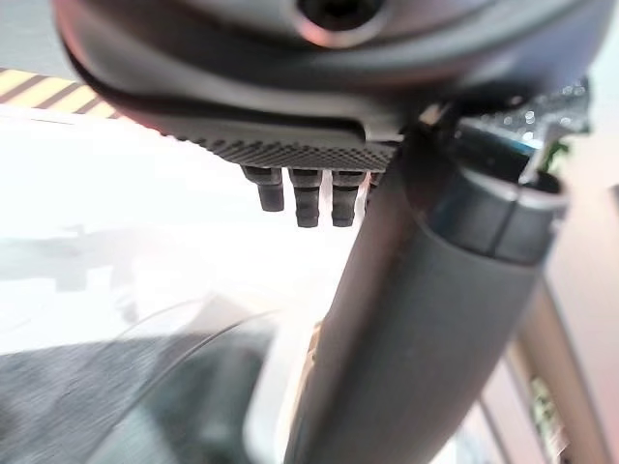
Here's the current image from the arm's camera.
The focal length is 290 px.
Prompt: What distance separates the surface at (306,208) from the camera? No need to be exact. Answer in a sentence.
Response: Relative to the camera, the surface at (306,208) sits at a depth of 175 mm.

Prompt: Would you say the surface at (22,178) is behind the surface at (339,289), depth-wise, from the camera's view? Write 1 for yes and 0 for no.
Response: 1

Prompt: Is it the case that the surface at (410,407) lies farther from the camera than the surface at (502,187)? Write 1 for yes and 0 for no.
Response: 1

Prompt: How far do you reckon the surface at (543,151) is from the surface at (339,289)? No need to be exact. Answer in a sentence.
Response: The segment joining the surface at (543,151) and the surface at (339,289) has a length of 50 mm.

Prompt: The surface at (543,151) is how far from the camera? No need to be exact. Answer in a sentence.
Response: Looking through the camera, the surface at (543,151) is about 48 mm away.

Prompt: Estimate how far from the lens the surface at (365,415) is. No need to be exact. Answer in a sentence.
Response: The distance between the camera and the surface at (365,415) comes out to 71 mm.

Prompt: how far apart the surface at (306,208) and the surface at (410,407)
No need to be exact. Answer in a sentence.
Response: Measured point to point, the surface at (306,208) and the surface at (410,407) are 127 mm apart.

